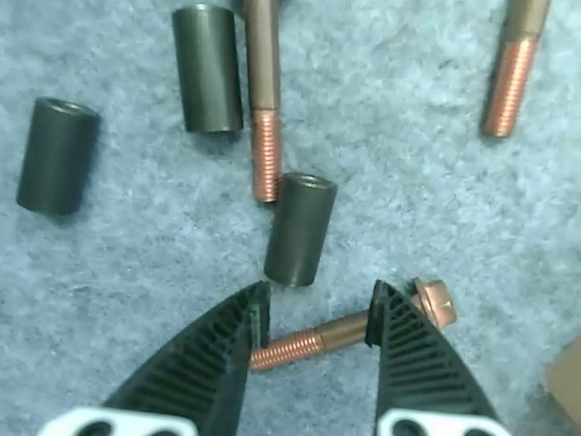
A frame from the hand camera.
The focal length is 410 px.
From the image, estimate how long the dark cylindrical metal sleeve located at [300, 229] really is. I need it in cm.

Approximately 3.6 cm.

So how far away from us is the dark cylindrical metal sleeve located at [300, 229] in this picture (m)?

Approximately 0.126 m.

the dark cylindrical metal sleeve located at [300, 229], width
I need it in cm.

Approximately 1.7 cm.

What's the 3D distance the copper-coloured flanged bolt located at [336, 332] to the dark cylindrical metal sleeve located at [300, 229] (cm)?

Approximately 4.2 cm.

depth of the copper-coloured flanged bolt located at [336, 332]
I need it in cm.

Approximately 14.2 cm.

